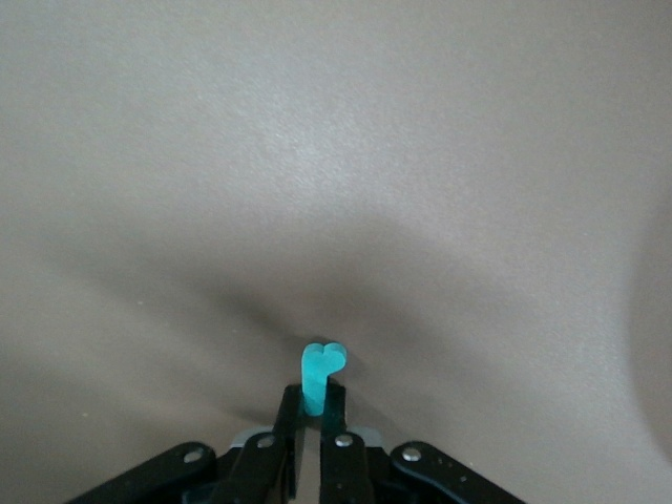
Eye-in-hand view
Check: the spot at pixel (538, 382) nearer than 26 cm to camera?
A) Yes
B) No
A
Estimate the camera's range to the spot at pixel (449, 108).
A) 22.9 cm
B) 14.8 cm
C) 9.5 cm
B
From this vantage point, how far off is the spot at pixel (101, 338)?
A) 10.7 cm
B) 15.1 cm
B
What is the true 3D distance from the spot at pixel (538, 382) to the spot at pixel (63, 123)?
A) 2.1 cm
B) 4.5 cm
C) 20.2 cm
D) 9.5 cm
C
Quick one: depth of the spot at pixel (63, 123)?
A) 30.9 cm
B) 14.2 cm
B
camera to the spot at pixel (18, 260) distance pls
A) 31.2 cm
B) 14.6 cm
B
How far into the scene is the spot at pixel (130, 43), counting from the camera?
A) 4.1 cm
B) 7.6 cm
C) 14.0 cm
C
